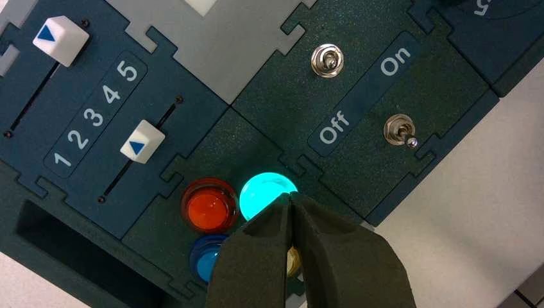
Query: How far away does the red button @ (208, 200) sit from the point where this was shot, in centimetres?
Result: 14.6 cm
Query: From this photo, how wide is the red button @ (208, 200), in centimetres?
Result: 3.0 cm
